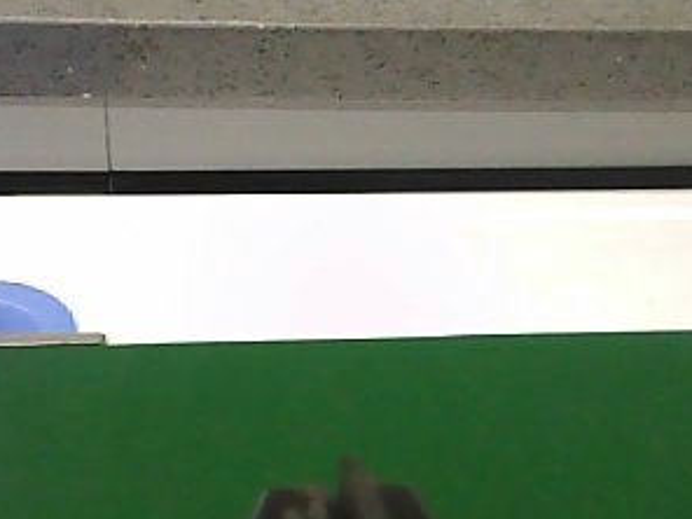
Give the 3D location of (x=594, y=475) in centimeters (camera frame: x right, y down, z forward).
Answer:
(7.7, 6.7, 35.2)

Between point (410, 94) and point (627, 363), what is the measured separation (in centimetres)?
20.1

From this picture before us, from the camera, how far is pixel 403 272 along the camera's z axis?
1.729ft

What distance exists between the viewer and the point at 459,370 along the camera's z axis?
384 millimetres

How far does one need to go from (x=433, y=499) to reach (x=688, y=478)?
8.0cm

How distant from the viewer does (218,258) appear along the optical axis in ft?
1.74

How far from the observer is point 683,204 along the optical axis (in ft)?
1.90

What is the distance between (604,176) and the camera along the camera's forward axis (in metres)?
0.60

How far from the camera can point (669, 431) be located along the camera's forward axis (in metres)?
0.37

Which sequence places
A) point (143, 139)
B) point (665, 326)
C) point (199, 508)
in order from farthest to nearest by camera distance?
point (143, 139) > point (665, 326) > point (199, 508)

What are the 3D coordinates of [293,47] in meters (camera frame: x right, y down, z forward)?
(-0.024, -0.096, 0.524)

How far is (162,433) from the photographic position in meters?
0.36

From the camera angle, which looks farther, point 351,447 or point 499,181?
point 499,181

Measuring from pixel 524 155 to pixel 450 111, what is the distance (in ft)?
0.17

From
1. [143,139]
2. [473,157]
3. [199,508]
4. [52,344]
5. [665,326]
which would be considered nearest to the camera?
[199,508]

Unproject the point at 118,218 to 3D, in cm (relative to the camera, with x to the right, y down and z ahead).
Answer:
(-11.0, -2.0, 55.2)

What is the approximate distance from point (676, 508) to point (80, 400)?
18.7 centimetres

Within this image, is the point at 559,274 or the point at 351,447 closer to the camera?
the point at 351,447

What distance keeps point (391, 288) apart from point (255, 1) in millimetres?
147

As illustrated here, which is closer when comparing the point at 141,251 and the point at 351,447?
the point at 351,447

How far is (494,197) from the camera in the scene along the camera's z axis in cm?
57.8

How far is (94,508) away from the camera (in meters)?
0.33

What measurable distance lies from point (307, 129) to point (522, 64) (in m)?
0.11
